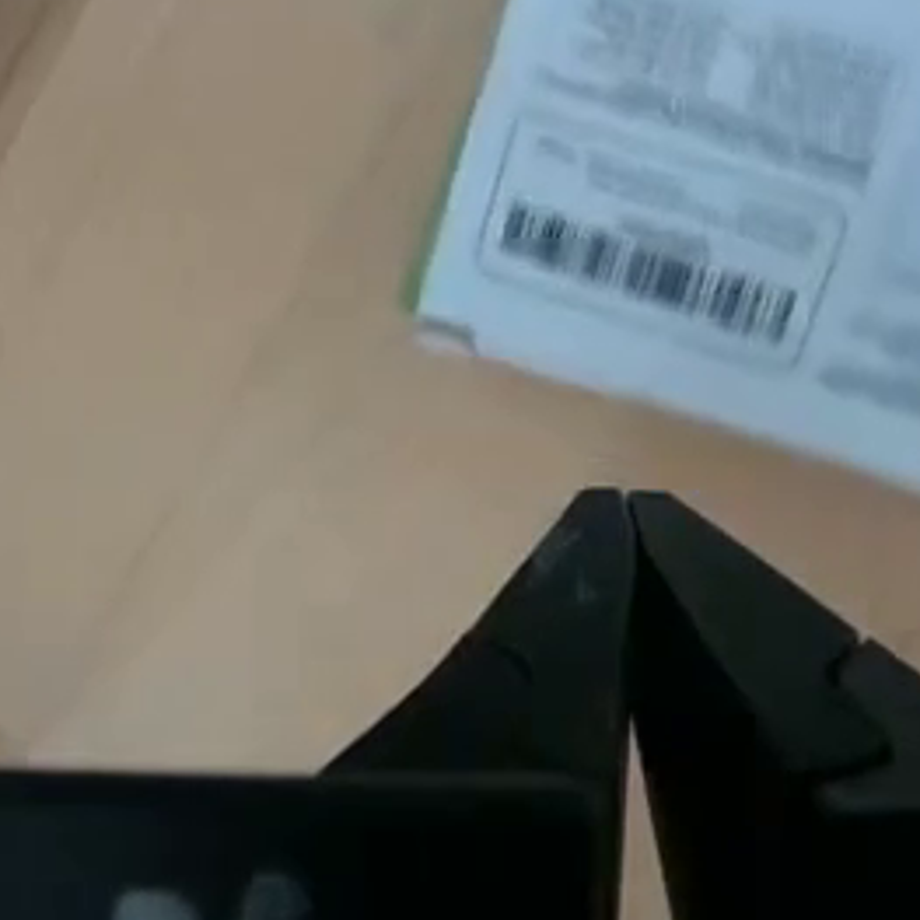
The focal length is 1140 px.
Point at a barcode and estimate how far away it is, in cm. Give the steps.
Pixel: (589, 253)
Edge pixels: (506, 226), (791, 321)
Span in pixels = sqrt((791 - 506)^2 + (321 - 226)^2) = 300 px
True span: about 3.5 cm
Distance = focal length * true span / span in pixels = 1140 * 3.5 / 300 = 13.3 cm
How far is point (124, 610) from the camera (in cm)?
16.4
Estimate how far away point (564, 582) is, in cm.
8.2
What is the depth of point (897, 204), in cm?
12.8
